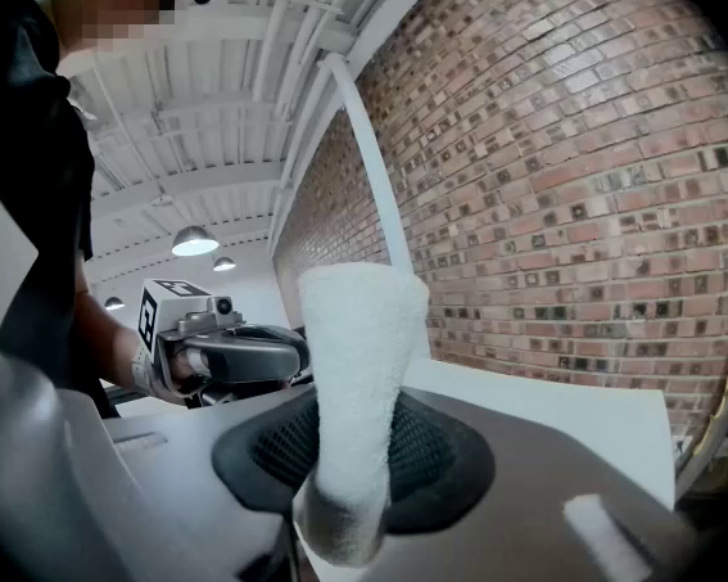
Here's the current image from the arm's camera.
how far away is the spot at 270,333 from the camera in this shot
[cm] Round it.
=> About 14 cm from the camera.
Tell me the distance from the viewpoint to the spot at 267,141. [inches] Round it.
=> Close to 67 in.
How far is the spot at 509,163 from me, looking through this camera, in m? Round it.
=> 0.50 m from the camera.
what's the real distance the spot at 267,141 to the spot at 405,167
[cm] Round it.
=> Just about 184 cm.
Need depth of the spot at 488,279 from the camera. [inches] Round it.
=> About 27 in.
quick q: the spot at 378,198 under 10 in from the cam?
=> No
